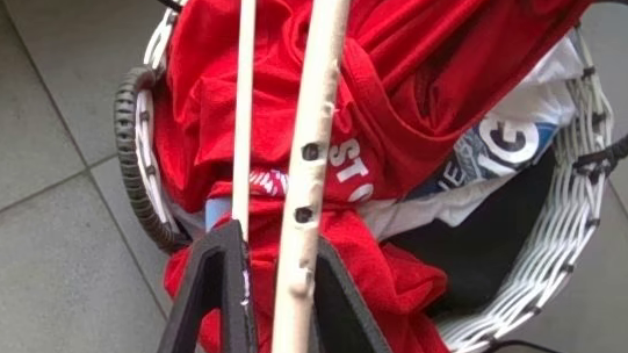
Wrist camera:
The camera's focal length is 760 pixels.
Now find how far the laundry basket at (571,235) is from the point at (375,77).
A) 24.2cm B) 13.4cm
A)
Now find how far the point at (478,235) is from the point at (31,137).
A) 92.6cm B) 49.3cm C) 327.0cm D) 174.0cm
B)
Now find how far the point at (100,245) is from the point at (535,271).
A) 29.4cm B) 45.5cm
B)
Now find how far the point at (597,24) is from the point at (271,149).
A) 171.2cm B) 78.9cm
B)
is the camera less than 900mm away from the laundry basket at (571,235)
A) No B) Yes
B)
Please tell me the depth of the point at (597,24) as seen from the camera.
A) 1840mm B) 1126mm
B)
